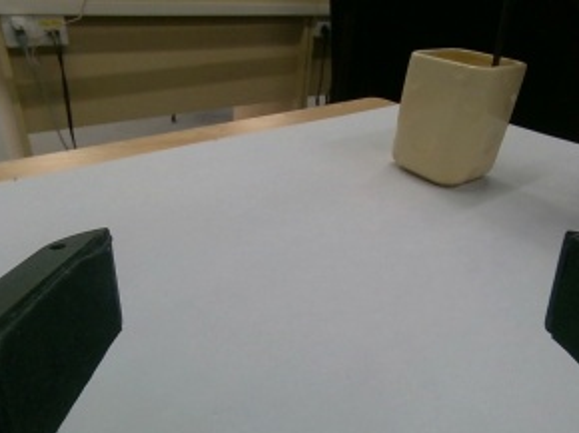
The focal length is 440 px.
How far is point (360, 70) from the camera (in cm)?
157.9
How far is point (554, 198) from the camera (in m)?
0.412
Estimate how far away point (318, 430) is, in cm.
19.1
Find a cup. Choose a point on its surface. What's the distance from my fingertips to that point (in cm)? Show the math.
Where the fingertips would meet: pixel (326, 247), depth: about 11.2 cm
Cup: pixel (460, 90), depth: about 36.6 cm
Ahead = object depth - fingertip depth = 36.6 - 11.2 = 25.4 cm
Right of the fingertips: about 13.7 cm
Down from the fingertips: about -12.8 cm
Straight-line distance = sqrt(ahead^2 + right^2 + down^2) = sqrt(25.4^2 + 13.7^2 + (-12.8)^2) = 31.6 cm
